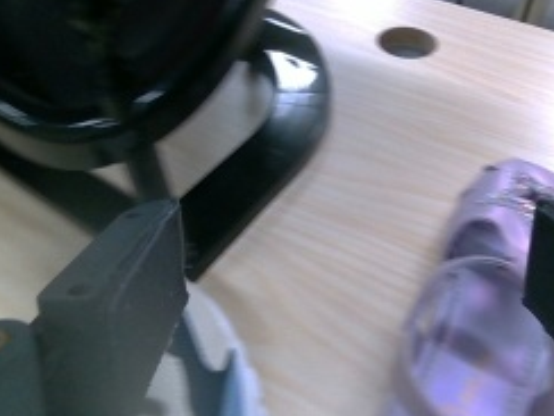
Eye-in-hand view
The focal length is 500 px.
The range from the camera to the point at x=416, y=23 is 42cm.
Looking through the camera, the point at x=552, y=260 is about 9cm away.
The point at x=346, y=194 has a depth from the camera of 29cm.
